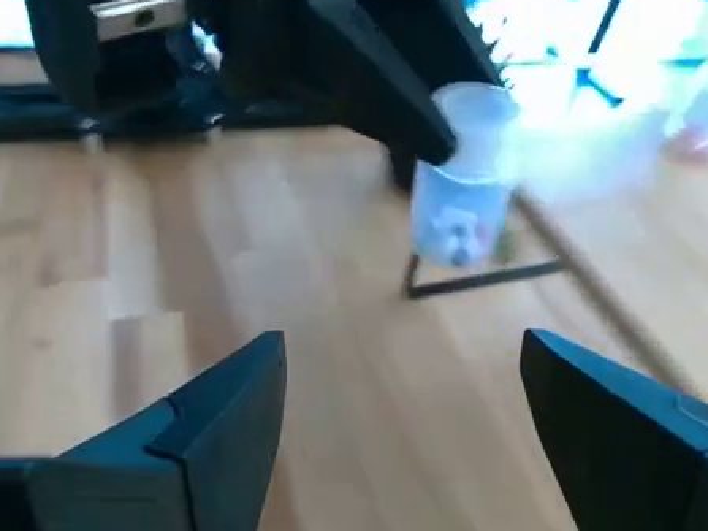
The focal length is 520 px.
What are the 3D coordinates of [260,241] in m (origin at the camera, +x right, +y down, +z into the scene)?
(-0.072, -0.018, 0.399)

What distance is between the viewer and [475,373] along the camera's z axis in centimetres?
33.7

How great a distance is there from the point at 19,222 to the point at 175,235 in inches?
4.33

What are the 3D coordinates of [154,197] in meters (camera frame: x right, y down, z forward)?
(-0.161, -0.055, 0.418)

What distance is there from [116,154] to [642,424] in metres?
0.469

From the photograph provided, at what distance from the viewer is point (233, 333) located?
336 millimetres

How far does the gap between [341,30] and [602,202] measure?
16.1 centimetres

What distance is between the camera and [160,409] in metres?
0.071

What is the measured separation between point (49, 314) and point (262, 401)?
29.9 cm

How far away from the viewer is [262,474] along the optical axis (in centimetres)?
8.8

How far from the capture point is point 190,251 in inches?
15.05

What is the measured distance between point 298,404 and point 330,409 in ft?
0.062

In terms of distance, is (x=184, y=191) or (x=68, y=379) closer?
(x=68, y=379)

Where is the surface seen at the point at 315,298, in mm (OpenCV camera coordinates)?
(-27, 23, 366)

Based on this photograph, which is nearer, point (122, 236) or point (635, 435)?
point (635, 435)

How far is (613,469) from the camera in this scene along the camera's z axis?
7.4 cm

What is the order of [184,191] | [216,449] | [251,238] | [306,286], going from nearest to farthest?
[216,449]
[306,286]
[251,238]
[184,191]

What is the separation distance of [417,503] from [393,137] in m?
0.201

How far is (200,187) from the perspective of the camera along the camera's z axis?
1.426 feet

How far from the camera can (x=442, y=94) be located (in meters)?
0.169

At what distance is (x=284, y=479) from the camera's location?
0.273 m

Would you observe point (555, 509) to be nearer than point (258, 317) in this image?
Yes

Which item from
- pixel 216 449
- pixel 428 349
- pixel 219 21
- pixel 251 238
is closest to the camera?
pixel 216 449
